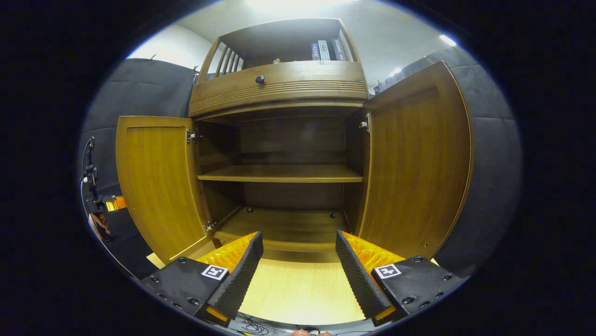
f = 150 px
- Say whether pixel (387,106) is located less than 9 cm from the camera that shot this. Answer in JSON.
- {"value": false}
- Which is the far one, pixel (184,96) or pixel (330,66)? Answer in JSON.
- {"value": "pixel (184,96)"}
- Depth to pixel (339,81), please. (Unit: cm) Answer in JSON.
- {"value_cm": 32.0}
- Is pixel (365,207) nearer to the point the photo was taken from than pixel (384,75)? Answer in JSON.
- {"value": true}
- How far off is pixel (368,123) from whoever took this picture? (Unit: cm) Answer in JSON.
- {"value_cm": 32.2}
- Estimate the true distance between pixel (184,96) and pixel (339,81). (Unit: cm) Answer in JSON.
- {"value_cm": 127.7}
